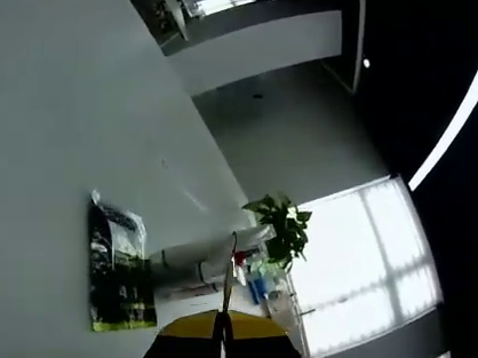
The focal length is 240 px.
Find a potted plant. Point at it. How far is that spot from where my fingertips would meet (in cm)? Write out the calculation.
Where the fingertips would meet: pixel (215, 293), depth ≈ 12.4 cm
Potted plant: pixel (279, 213), depth ≈ 118.3 cm
Forward = object depth - fingertip depth = 118.3 - 12.4 = 105.9 cm
Right of the fingertips ≈ 29.9 cm
Down from the fingertips ≈ 1.6 cm
Distance = sqrt(forward^2 + right^2 + down^2) = sqrt(105.9^2 + 29.9^2 + 1.6^2) = 110.1 cm
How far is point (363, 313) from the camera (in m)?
2.01
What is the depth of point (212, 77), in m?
2.53
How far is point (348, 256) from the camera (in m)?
2.27
